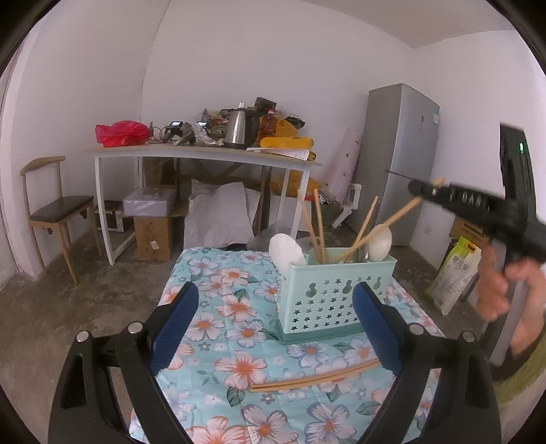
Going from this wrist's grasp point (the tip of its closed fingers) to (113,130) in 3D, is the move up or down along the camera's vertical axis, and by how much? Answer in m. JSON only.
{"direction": "up", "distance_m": 0.516}

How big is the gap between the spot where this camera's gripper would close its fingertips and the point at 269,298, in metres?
0.272

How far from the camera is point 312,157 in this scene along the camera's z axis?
93.7 centimetres

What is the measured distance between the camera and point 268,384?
22.0cm

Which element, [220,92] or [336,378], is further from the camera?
[220,92]

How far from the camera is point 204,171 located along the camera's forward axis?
176.6cm

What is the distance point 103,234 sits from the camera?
93.4 centimetres

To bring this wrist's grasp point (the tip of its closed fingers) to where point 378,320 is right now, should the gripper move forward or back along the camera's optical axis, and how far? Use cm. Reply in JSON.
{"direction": "back", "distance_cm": 5.0}

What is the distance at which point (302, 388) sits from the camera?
0.219 m

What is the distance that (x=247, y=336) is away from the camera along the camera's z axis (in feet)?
0.960

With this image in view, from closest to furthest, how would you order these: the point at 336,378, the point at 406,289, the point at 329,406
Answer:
the point at 329,406, the point at 336,378, the point at 406,289

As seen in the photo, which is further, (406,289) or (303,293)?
(406,289)

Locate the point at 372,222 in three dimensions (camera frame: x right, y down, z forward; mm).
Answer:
(939, -68, 1835)

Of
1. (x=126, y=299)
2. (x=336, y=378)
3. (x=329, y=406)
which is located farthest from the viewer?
(x=126, y=299)

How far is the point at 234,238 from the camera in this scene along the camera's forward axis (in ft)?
4.907

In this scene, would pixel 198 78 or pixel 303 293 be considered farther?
pixel 198 78

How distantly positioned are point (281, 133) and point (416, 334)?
1.715 metres

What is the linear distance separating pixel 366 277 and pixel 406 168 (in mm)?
1821

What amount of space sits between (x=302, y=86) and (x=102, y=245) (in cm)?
228.5

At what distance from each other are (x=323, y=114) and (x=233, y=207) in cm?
139.9

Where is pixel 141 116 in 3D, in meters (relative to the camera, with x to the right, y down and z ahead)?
(-1.442, -1.236, 1.706)

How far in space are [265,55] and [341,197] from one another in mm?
1724

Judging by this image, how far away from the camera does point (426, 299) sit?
1.177m

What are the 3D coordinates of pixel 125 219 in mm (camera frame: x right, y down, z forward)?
(-1189, -82, 1384)

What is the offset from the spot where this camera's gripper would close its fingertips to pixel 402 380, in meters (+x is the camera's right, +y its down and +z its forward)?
(0.042, 0.013, -0.086)

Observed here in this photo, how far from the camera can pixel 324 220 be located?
79.12 inches

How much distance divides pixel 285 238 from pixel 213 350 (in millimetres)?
188
